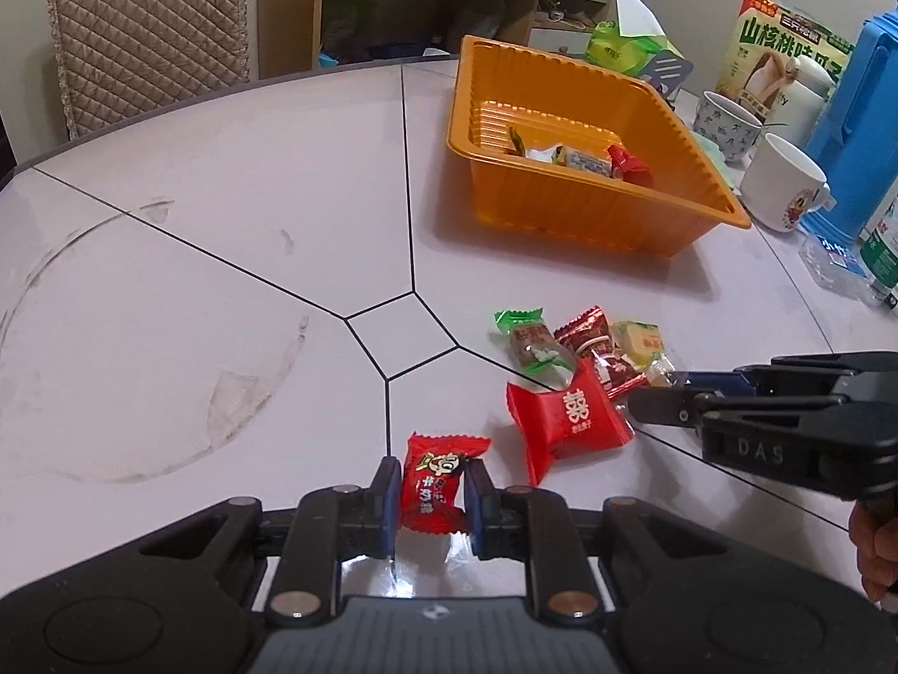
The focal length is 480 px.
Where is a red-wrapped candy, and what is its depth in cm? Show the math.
Pixel: (435, 462)
Opposite edges: (434, 533), (450, 436)
Size in the image = sqrt((450 - 434)**2 + (533 - 436)**2) = 98 px
True size ~ 3.3 cm
Depth = focal length * true size / size in the image = 480 * 3.3 / 98 = 16.2 cm
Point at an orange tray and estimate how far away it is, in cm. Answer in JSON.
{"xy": [555, 98], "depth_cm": 44.1}
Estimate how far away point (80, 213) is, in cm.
28.0
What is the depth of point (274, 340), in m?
0.239
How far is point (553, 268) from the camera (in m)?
0.303
